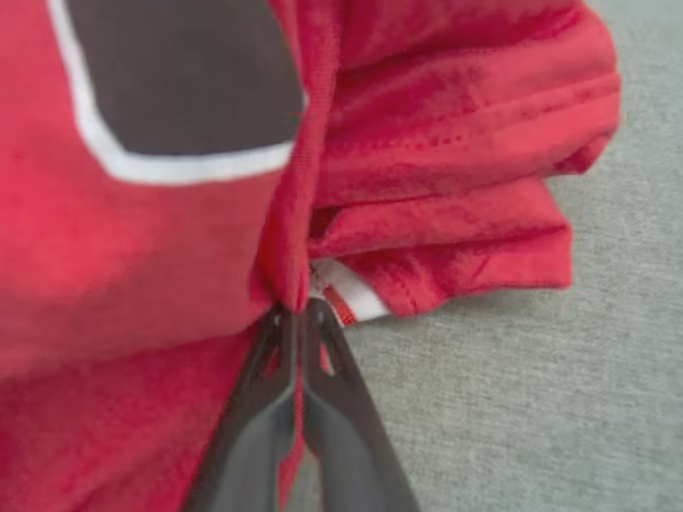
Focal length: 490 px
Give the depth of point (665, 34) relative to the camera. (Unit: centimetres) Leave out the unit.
23.8
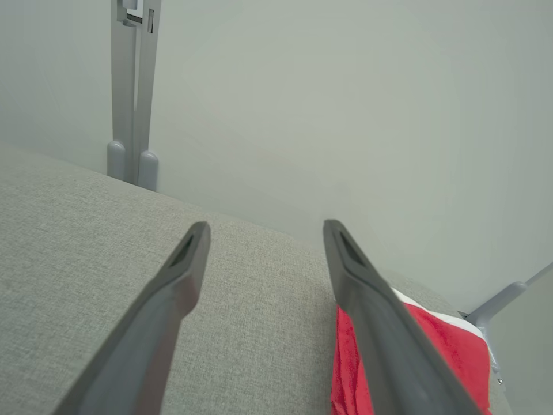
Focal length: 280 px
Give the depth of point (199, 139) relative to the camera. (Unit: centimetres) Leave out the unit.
55.8
